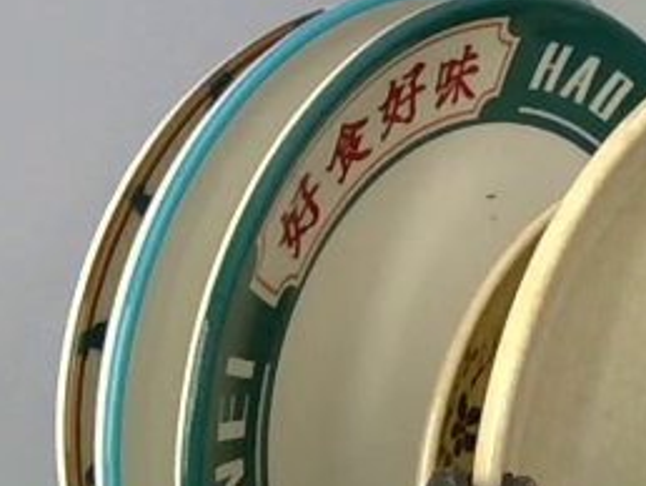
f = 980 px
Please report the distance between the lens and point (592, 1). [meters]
0.547
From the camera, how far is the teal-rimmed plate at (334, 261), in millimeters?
205
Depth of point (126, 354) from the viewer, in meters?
0.179
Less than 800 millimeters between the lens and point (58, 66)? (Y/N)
Y
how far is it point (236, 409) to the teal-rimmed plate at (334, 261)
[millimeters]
39
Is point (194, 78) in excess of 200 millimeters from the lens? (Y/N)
Y
